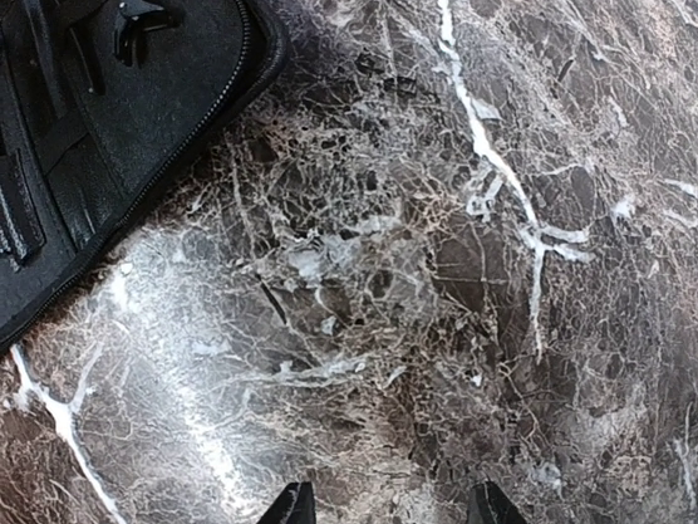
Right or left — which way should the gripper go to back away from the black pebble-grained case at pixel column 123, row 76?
right
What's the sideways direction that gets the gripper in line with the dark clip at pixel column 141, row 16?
left
